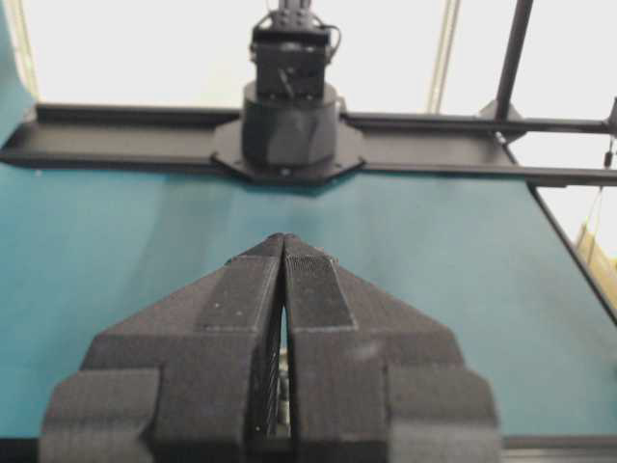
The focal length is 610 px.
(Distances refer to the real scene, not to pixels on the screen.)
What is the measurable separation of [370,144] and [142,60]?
2.495ft

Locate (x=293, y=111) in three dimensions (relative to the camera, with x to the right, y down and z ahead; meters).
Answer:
(-0.005, -0.142, 0.748)

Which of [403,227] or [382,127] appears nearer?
[403,227]

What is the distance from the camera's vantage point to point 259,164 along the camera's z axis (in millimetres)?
812

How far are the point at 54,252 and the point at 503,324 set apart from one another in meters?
0.466

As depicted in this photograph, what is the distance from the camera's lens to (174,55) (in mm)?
1443

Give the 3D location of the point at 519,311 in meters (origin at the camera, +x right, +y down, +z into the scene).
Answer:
(0.210, 0.079, 0.581)

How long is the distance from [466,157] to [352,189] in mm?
201

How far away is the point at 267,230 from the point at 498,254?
0.256m

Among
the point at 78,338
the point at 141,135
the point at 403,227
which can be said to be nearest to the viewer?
the point at 78,338

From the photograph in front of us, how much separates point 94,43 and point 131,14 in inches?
4.51

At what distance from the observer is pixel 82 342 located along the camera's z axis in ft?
1.766

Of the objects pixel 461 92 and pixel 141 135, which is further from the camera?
pixel 461 92

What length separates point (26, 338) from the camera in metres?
0.543

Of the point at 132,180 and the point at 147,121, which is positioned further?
the point at 147,121

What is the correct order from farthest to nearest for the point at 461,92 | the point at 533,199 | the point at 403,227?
1. the point at 461,92
2. the point at 533,199
3. the point at 403,227

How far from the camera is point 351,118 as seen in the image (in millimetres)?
986

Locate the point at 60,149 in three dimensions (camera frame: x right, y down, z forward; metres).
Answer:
(-0.345, -0.113, 0.891)

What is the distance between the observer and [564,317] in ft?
1.879

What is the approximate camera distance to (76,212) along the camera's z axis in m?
0.734

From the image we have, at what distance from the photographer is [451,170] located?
82.6 centimetres

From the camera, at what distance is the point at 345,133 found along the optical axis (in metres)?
0.914

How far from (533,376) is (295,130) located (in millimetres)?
409
